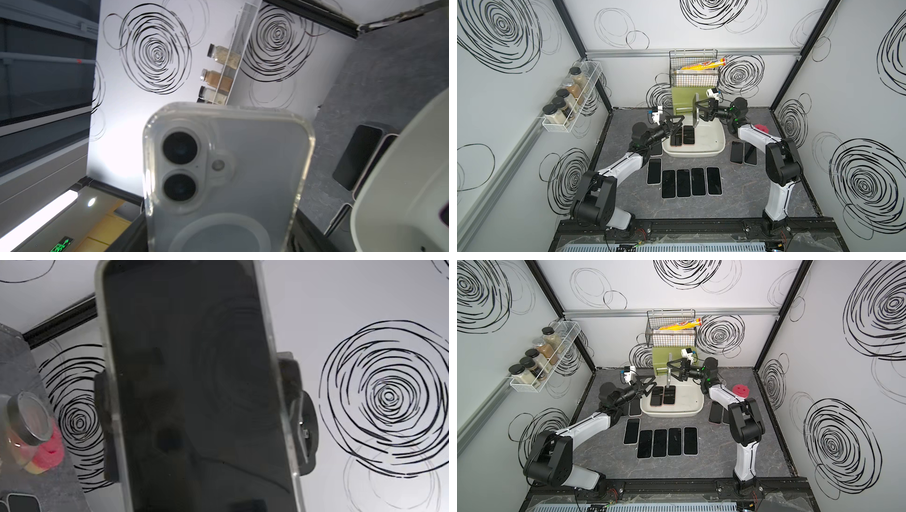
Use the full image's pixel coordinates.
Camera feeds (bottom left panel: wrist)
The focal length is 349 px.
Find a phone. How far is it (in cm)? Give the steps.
Pixel: (201, 426)
Opposite edges: (115, 438), (286, 411)
Apparent size = √((286 − 115)² + (438 − 411)²) = 173 px
Actual size ≈ 7.7 cm
Depth = focal length × actual size ÷ apparent size = 349 × 7.7 ÷ 173 = 15.5 cm
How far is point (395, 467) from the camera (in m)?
0.726
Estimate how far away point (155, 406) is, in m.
0.154
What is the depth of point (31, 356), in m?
0.741
